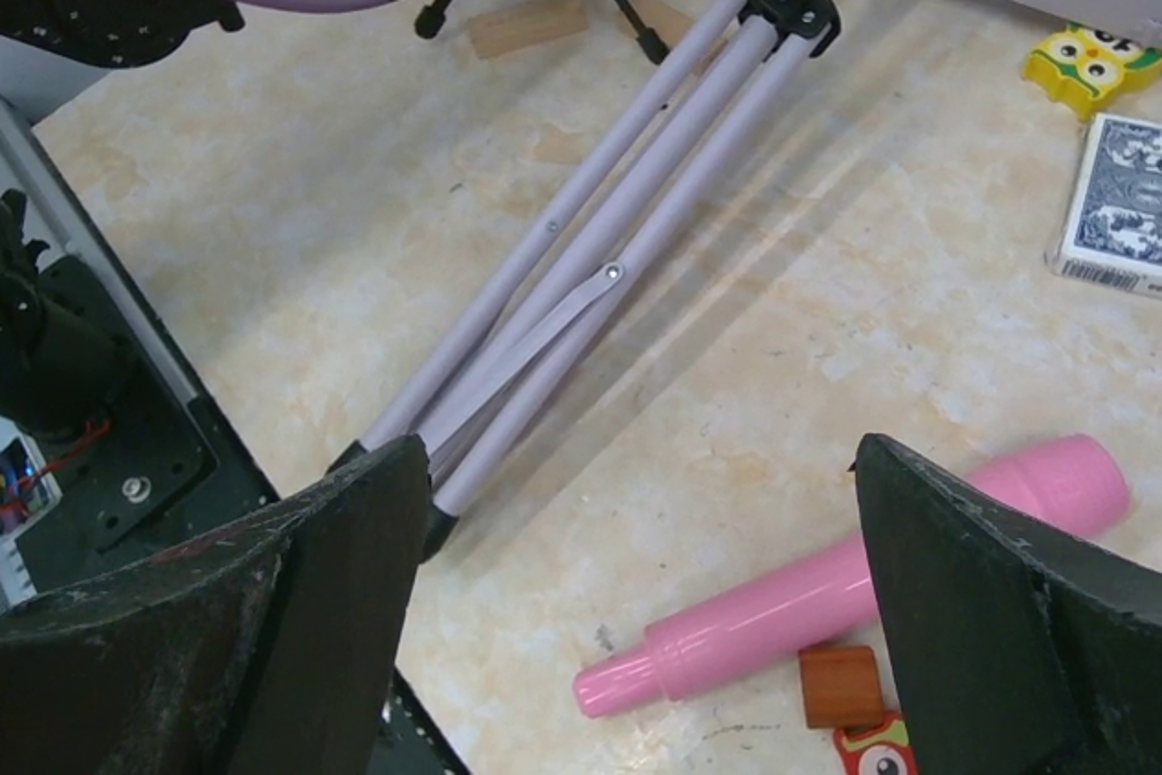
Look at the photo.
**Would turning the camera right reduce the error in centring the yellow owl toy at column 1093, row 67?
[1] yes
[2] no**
1

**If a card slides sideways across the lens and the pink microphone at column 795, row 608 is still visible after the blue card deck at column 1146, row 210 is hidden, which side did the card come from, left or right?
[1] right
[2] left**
1

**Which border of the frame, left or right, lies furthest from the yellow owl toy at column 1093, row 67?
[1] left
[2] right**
1

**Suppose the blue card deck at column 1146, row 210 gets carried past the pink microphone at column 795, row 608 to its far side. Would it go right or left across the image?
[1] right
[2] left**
2

